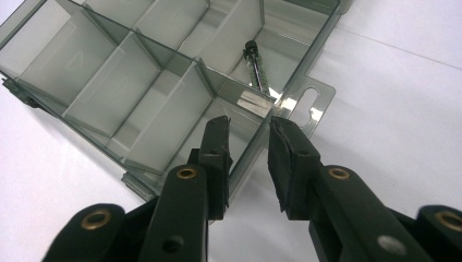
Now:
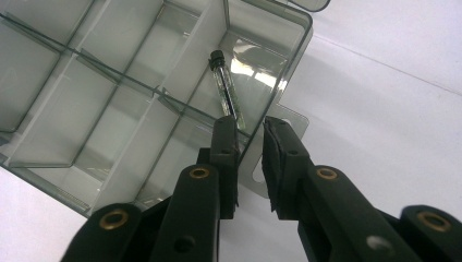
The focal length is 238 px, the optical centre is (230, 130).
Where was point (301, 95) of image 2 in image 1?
[331, 83]
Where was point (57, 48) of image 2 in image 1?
[117, 41]
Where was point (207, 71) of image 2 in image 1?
[241, 60]
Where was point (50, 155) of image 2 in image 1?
[97, 121]
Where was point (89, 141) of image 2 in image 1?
[130, 117]
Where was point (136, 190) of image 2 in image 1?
[166, 162]
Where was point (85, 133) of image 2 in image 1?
[128, 110]
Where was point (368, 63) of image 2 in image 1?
[403, 55]
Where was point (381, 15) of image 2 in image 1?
[416, 12]
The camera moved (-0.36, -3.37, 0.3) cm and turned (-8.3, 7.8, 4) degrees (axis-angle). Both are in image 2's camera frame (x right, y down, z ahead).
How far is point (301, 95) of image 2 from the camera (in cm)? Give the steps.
Match in image 1: (331, 83)
Lens distortion: small
Without the rotation = (331, 83) rotated by (8.3, -7.8, -4) degrees = (293, 43)
Parallax in y = 43 - 95 = -52 px
Pixels from centre = 43 - 130 = -87 px
Depth = (focal length × move down - pixels from centre × move ahead) / parallax = (238 × (-3.37) - (-87) × 0.3) / (-52) = (-802.06 - (-26.1)) / (-52) = -775.96 / (-52) = 14.9 cm
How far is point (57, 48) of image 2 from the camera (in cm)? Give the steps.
Match in image 1: (117, 41)
Lens distortion: small
Without the rotation = (117, 41) rotated by (8.3, -7.8, -4) degrees = (56, 0)
Parallax in y = 0 - 48 = -48 px
Pixels from centre = 0 - 130 = -130 px
Depth = (focal length × move down - pixels from centre × move ahead) / parallax = (238 × (-3.37) - (-130) × 0.3) / (-48) = (-802.06 - (-39)) / (-48) = -763.06 / (-48) = 15.9 cm
